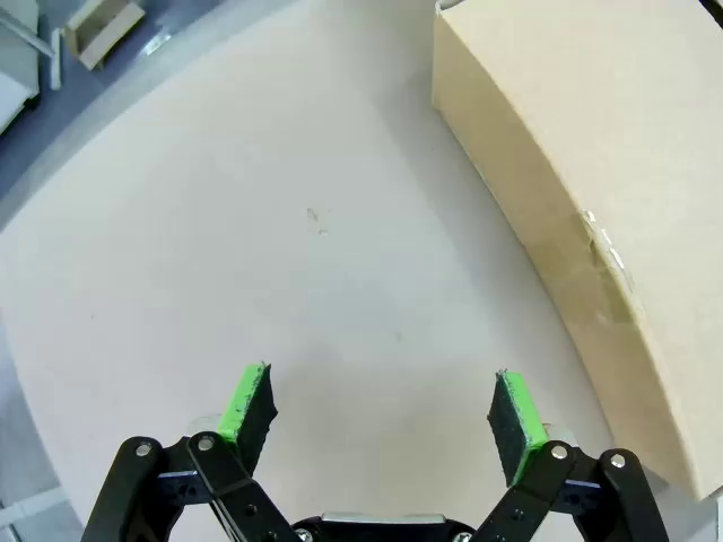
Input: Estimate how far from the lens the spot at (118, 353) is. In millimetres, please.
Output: 263 mm.
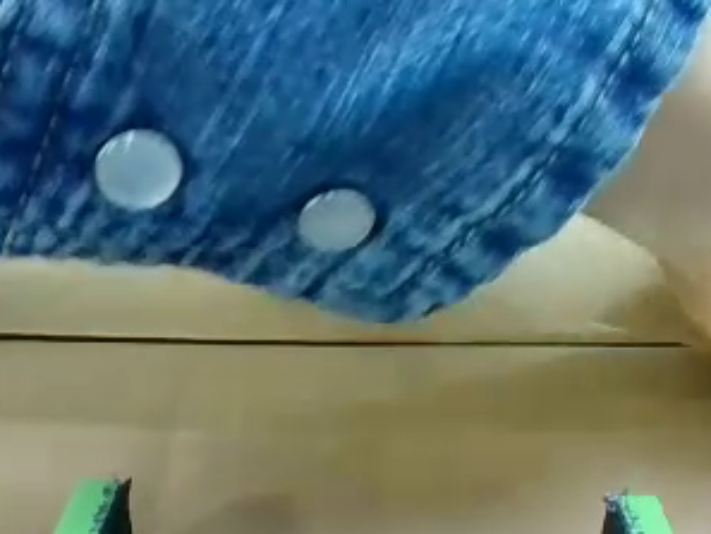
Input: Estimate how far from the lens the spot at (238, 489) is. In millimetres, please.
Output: 164 mm.
